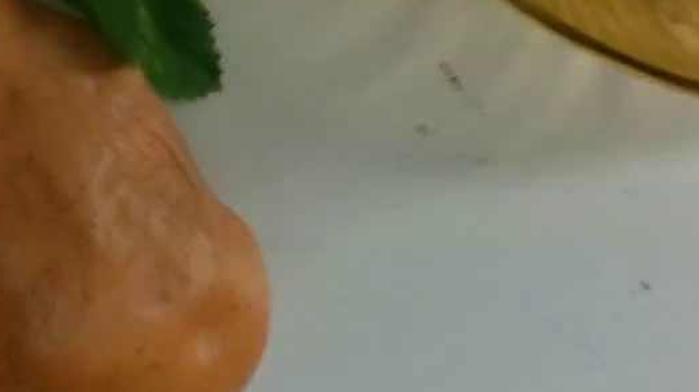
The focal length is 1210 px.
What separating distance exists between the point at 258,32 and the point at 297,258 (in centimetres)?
5.4

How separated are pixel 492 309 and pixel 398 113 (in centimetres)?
5.0

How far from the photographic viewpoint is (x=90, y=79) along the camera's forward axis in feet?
0.714

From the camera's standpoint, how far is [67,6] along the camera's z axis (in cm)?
25.1

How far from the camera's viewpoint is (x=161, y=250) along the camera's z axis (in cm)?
21.4

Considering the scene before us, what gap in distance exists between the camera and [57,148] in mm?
208

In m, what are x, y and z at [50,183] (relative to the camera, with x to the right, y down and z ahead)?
(-0.051, -0.002, 0.205)

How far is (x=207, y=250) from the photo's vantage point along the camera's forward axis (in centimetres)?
22.3

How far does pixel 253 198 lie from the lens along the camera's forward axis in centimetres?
27.6

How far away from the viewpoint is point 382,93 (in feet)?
0.949

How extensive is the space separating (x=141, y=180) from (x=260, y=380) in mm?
70

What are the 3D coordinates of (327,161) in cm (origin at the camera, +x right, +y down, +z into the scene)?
(-0.5, -0.8, 28.2)

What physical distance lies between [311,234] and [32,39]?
8.6 cm

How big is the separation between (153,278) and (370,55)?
100 mm

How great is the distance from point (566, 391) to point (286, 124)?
0.089 meters

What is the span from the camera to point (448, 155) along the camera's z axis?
290 mm

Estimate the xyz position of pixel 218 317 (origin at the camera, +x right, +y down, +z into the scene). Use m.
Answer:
(-0.024, 0.022, 0.221)

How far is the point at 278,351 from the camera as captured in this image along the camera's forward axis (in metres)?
0.270
